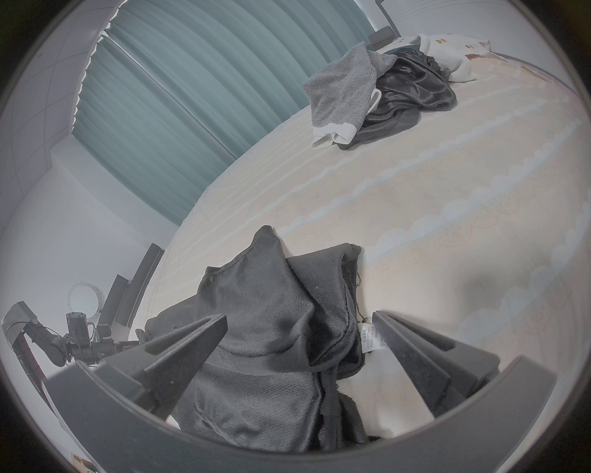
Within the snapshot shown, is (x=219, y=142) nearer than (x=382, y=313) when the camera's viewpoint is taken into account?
No

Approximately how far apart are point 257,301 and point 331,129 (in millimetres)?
272

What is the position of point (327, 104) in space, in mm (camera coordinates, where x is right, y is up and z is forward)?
(65, 265, 262)

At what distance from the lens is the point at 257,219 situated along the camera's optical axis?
27.5 cm

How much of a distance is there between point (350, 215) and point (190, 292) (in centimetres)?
33.9

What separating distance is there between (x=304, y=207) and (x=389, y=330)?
0.170 metres

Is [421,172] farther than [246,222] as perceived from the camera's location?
No

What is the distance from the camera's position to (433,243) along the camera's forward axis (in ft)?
0.296

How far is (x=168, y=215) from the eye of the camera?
81.81 inches

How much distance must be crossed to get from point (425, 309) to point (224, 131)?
1776mm

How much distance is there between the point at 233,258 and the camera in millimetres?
229

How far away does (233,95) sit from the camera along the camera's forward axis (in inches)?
41.41

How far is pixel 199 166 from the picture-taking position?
1.549 meters

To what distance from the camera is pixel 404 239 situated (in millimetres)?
106

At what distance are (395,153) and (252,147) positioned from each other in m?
1.149

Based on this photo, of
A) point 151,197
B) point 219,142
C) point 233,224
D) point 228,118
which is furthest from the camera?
point 151,197

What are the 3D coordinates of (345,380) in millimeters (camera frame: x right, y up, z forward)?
(32, -90, 76)

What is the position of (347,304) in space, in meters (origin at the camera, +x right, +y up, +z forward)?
(0.033, -0.043, 0.095)

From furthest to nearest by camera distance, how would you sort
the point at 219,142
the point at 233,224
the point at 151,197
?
1. the point at 151,197
2. the point at 219,142
3. the point at 233,224

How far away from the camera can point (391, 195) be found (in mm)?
134

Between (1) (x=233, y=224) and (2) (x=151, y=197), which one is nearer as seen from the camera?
(1) (x=233, y=224)

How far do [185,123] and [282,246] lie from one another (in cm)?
185.2

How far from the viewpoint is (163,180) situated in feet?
5.373
